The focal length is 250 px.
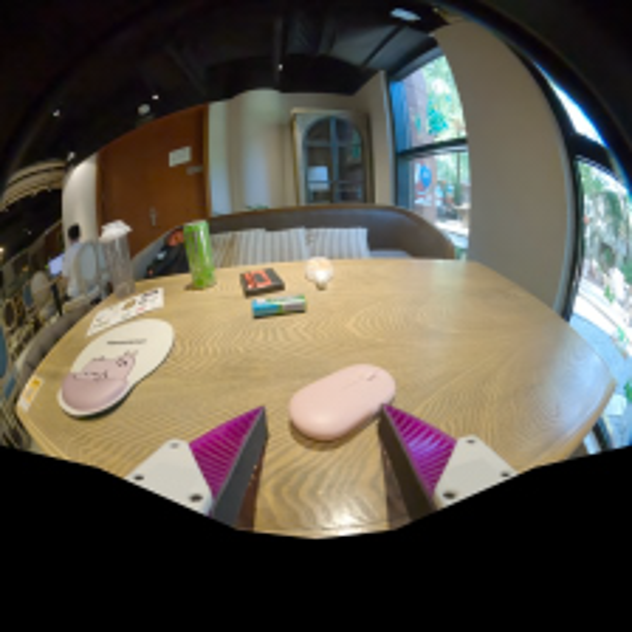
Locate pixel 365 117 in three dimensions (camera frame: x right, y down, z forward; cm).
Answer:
(54.9, -222.4, 204.5)

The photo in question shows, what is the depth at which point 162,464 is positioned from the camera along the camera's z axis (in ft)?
0.240

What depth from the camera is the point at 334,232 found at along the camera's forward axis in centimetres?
137.2

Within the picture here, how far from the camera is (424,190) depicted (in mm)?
1810

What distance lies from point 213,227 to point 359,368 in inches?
65.96

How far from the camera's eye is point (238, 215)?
60.86 inches

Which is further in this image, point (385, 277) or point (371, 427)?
point (385, 277)

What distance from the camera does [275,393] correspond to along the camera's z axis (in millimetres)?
236

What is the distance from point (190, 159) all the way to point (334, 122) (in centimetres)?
184.3

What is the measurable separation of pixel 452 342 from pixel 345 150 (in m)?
2.746

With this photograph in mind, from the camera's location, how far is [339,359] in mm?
280

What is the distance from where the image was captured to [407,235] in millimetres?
1382

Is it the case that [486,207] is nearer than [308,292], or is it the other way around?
[308,292]

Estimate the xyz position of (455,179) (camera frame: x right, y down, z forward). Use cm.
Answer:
(100.8, -98.6, 136.8)

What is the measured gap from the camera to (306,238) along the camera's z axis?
1.373 meters

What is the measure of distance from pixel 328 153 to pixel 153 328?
266.3 cm

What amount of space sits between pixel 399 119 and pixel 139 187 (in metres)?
3.265

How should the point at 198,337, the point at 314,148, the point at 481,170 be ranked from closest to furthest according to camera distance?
the point at 198,337, the point at 481,170, the point at 314,148

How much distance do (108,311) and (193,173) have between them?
290.8 cm

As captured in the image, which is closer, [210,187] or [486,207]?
[486,207]

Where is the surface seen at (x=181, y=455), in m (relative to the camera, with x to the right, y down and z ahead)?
(-0.060, 0.062, 0.084)

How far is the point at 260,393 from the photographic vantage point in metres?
0.236

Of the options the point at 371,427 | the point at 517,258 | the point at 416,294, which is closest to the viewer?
the point at 371,427
